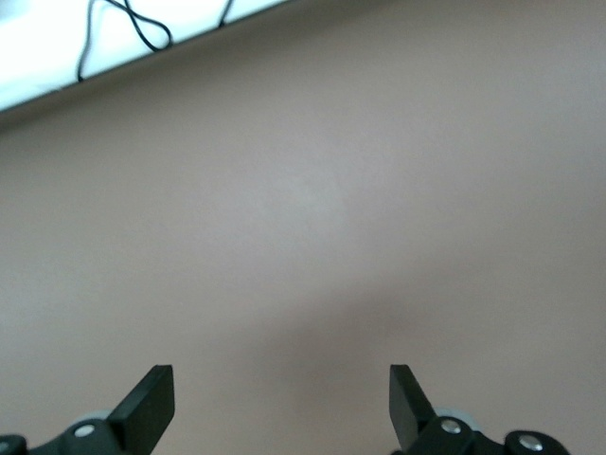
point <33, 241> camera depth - 54.0 cm
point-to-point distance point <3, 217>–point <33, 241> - 5.8 cm
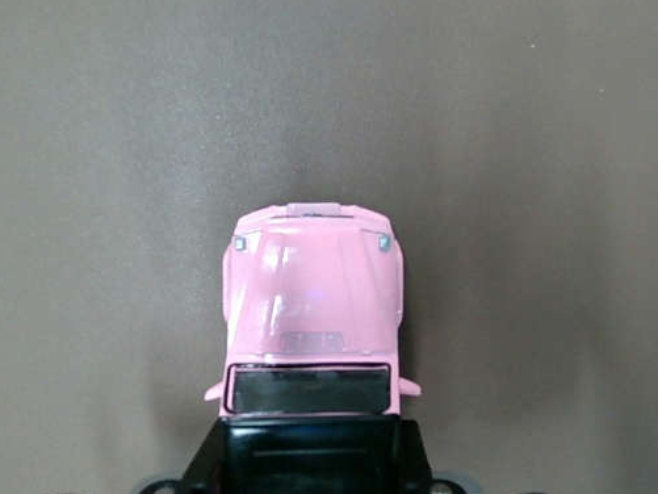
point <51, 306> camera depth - 16.7 cm
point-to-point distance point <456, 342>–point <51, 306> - 13.2 cm
